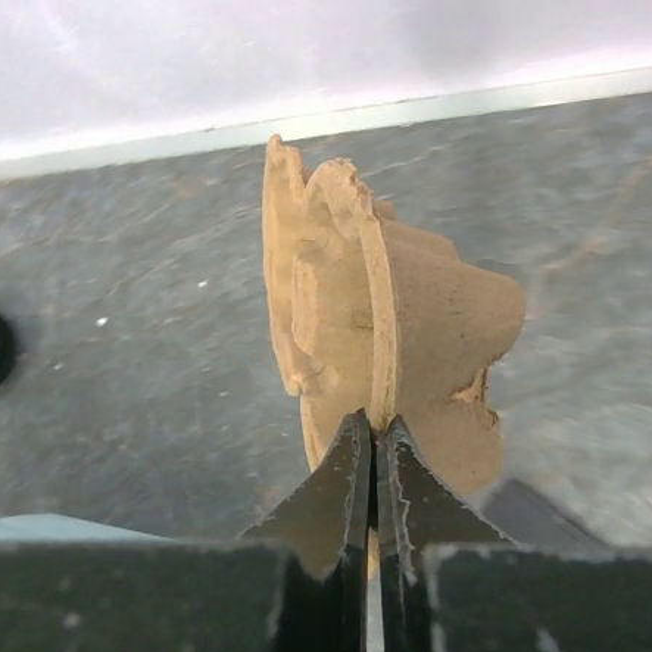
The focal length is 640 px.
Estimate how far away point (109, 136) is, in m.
0.584
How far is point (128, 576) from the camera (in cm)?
3.3
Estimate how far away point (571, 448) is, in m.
0.443
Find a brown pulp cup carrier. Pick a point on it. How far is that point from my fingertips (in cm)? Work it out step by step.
Where the fingertips would meet: pixel (375, 427), depth ~ 15.0 cm
Brown pulp cup carrier: pixel (396, 320), depth ~ 12.8 cm
Forward = object depth - fingertip depth = 12.8 - 15.0 = -2.2 cm
Right of the fingertips ~ 0.4 cm
Down from the fingertips ~ -2.4 cm
Straight-line distance = sqrt(forward**2 + right**2 + down**2) = sqrt((-2.2)**2 + 0.4**2 + (-2.4)**2) = 3.3 cm
